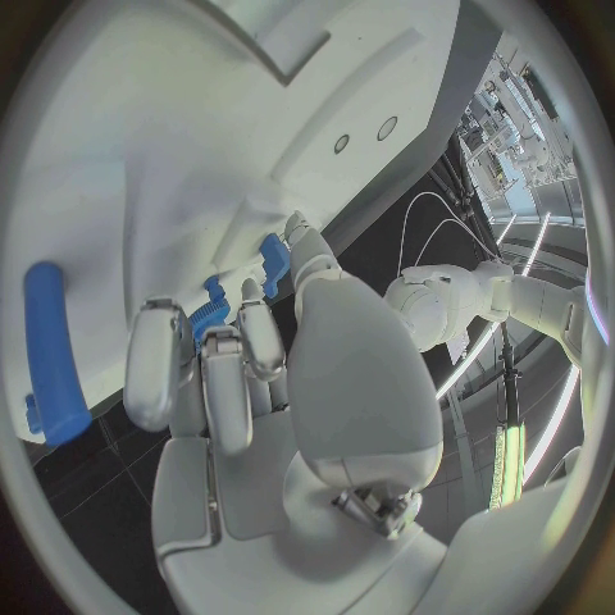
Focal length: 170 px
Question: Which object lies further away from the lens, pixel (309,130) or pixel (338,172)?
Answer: pixel (338,172)

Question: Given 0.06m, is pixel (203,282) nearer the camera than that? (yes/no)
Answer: No.

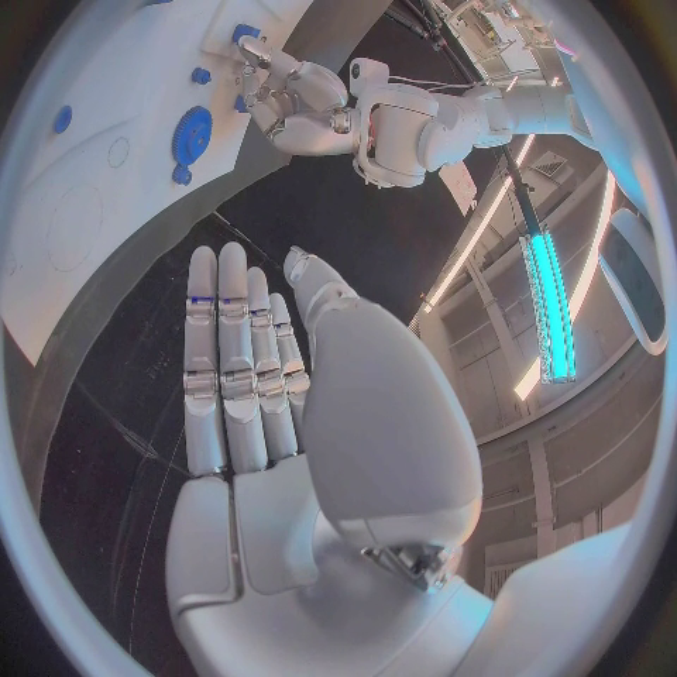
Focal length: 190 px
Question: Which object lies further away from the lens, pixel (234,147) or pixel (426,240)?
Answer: pixel (426,240)

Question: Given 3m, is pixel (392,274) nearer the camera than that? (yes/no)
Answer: Yes.

